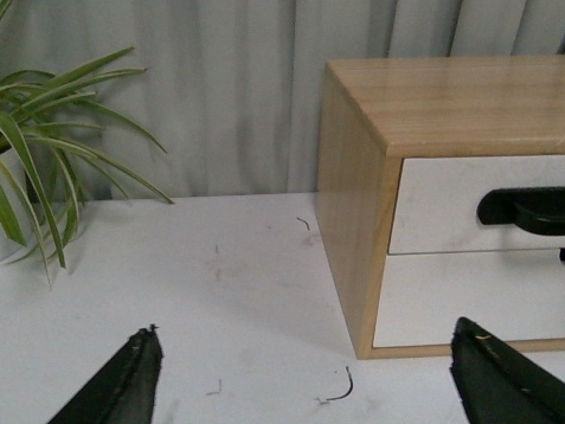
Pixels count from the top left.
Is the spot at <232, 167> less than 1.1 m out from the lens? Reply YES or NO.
YES.
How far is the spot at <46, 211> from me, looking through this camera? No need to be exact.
About 0.46 m from the camera.
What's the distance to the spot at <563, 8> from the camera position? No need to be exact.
About 0.55 m.
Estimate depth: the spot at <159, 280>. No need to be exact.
The camera is 0.51 m from the spot at <159, 280>.
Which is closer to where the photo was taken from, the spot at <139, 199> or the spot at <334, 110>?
The spot at <334, 110> sits closer.
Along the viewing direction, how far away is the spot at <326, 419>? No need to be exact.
It's about 0.37 m away.
